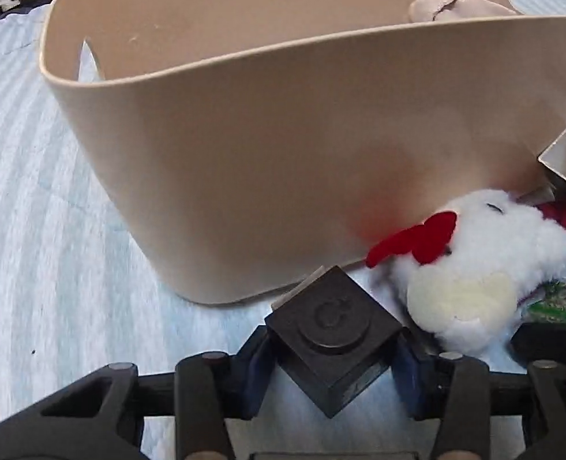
Input: Where in the image can you see the beige basket?
Output: (333, 146)
Input: What is the distance between the camera and the black cube? Answer in a sentence.
Output: The black cube sits about 11.9 centimeters away.
Input: Estimate the distance between the camera and the spot at pixel (472, 234). Answer in a sentence.
Output: The spot at pixel (472, 234) sits about 13.8 centimeters away.
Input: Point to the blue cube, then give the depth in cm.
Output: I can't tell, because I don't see any blue cube.
